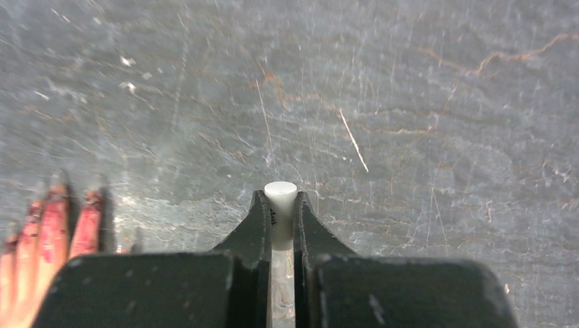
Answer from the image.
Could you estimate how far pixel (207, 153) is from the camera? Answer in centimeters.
27.7 centimeters
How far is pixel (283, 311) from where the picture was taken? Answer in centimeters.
9.8 centimeters
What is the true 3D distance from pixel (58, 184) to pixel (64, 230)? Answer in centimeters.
4.2 centimeters
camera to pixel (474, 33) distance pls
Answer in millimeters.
337 millimeters
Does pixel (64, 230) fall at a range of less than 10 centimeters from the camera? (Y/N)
N
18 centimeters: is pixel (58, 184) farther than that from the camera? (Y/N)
Y
